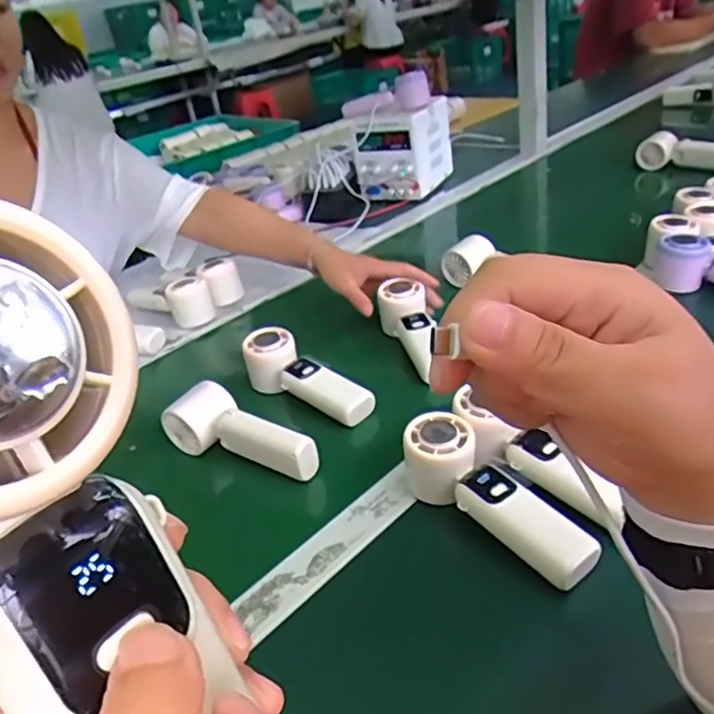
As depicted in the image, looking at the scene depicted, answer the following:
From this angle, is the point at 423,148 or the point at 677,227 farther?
the point at 423,148

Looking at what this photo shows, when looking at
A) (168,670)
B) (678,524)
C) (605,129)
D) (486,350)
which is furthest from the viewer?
(605,129)

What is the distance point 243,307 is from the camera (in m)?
0.905

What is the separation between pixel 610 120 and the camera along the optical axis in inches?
56.48

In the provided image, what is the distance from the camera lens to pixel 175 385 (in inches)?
33.33

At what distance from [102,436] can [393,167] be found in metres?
1.097

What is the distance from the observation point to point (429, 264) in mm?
1267

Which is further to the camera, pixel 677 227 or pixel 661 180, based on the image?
pixel 661 180

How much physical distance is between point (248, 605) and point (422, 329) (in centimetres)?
35.4

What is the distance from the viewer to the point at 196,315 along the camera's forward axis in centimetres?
85.9

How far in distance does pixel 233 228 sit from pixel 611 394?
715 mm

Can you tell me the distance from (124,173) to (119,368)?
2.921ft

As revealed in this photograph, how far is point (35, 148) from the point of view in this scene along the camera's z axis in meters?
0.921

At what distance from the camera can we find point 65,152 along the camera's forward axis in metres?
0.904

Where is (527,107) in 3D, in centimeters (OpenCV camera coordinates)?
(36.0, -52.6, 135.0)

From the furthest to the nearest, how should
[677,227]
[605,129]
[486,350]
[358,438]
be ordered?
[605,129]
[677,227]
[358,438]
[486,350]

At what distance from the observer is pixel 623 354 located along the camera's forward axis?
0.180m

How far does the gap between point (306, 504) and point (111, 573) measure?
1.512 ft

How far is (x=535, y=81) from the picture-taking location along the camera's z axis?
1.324 meters

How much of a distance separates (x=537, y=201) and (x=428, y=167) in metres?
0.242

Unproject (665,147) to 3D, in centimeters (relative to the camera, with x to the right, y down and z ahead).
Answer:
(52.0, -35.3, 108.1)

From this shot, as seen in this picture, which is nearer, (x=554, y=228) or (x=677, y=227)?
(x=677, y=227)

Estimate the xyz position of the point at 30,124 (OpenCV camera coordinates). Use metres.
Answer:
(-0.468, -0.333, 0.917)
